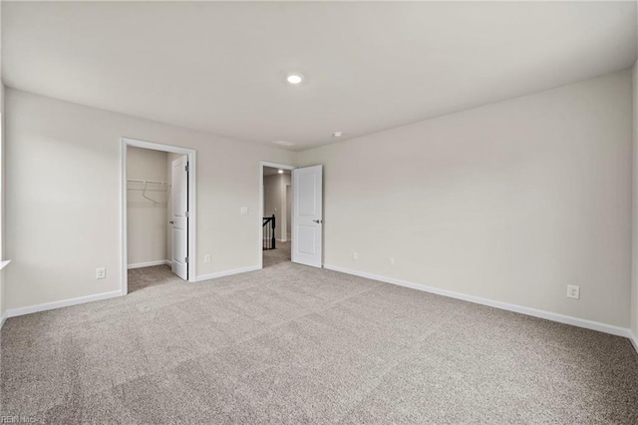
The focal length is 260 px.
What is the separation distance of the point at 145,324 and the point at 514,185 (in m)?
4.19

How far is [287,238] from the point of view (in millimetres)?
9633

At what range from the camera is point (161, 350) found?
212 cm

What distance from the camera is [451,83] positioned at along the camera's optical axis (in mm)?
2582

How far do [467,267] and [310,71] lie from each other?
293 cm

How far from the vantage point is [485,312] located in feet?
9.59

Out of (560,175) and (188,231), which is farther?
(188,231)

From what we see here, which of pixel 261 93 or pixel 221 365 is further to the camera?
pixel 261 93

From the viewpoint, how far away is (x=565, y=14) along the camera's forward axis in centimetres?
168

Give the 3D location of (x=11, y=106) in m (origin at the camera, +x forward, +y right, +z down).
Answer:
(2.71, -3.19, -1.10)

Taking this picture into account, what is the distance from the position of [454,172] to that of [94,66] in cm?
396

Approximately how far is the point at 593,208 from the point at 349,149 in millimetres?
3229

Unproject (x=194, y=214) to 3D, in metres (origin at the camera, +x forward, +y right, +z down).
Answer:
(4.12, -1.96, 0.04)

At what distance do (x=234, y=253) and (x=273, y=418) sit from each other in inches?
136

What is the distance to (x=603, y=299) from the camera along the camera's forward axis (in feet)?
8.07

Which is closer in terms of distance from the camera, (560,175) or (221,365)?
(221,365)

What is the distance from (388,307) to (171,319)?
7.78 ft

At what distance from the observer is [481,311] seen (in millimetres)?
2949

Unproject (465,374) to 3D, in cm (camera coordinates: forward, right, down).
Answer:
(183, 102, 114)

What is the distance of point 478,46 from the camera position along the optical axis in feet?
6.56

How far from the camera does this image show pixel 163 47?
2008 mm

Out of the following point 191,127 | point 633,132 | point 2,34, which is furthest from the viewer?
point 191,127

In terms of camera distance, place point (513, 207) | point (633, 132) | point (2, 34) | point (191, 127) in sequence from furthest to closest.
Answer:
point (191, 127) → point (513, 207) → point (633, 132) → point (2, 34)
